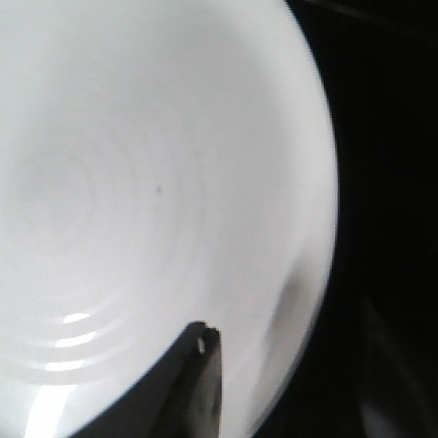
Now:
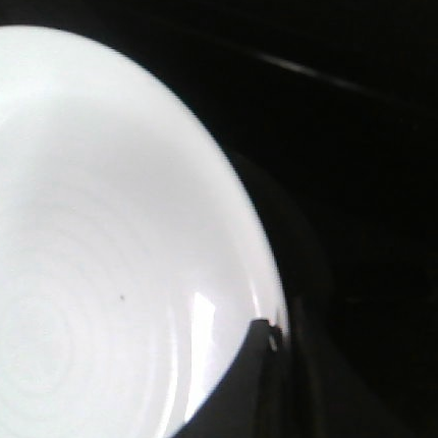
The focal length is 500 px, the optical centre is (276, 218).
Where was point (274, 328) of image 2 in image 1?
on the gripper
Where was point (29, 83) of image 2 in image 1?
out of view
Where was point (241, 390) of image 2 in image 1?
on the gripper
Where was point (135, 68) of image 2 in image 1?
out of view
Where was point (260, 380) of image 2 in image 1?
on the gripper
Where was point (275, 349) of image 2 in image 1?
on the gripper
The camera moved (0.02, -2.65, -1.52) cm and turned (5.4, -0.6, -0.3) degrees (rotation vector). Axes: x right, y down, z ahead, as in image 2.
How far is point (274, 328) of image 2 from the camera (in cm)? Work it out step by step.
Match in image 1: it moves with the camera, so can't triangulate
Estimated depth: about 10.6 cm
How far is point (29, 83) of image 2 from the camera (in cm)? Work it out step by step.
Match in image 1: out of view, so can't triangulate
Estimated depth: about 14.9 cm
